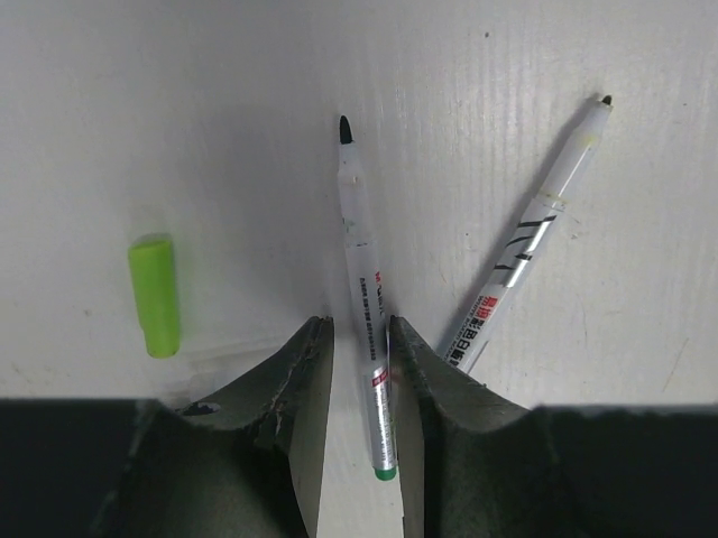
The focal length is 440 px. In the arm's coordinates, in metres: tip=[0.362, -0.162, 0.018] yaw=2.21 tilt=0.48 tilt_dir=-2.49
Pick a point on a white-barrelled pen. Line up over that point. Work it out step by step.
White-barrelled pen: at (546, 206)
Where the gripper would land: (359, 326)
Offset right in the picture ≈ 0.054 m
Offset up in the picture ≈ 0.044 m
Picture right, in the arm's axes = (cos(yaw), sin(yaw)) = (cos(2.21), sin(2.21)) = (-0.597, 0.803)
Picture up, in the arm's axes = (-sin(yaw), cos(yaw)) = (-0.803, -0.597)
Move = offset right × picture right + offset up × picture up = 0.054 × (-0.597, 0.803) + 0.044 × (-0.803, -0.597) = (-0.068, 0.017) m
Goal = tip + move = (0.362, -0.162) + (-0.068, 0.017) = (0.294, -0.145) m
Distance to move = √((-0.068)² + 0.017²) = 0.070 m
Lined up to begin with (within 0.02 m)? 0.070 ≥ 0.02, so no
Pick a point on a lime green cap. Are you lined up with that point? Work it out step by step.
Lime green cap: at (150, 257)
Where the gripper would land: (359, 326)
Offset right in the picture ≈ -0.064 m
Offset up in the picture ≈ 0.026 m
Picture right, in the arm's axes = (cos(yaw), sin(yaw)) = (cos(2.21), sin(2.21)) = (-0.597, 0.803)
Picture up, in the arm's axes = (-sin(yaw), cos(yaw)) = (-0.803, -0.597)
Move = offset right × picture right + offset up × picture up = -0.064 × (-0.597, 0.803) + 0.026 × (-0.803, -0.597) = (0.017, -0.067) m
Goal = tip + move = (0.362, -0.162) + (0.017, -0.067) = (0.379, -0.229) m
Distance to move = √(0.017² + (-0.067)²) = 0.069 m
Lined up (within 0.02 m)? 0.069 ≥ 0.02, so no
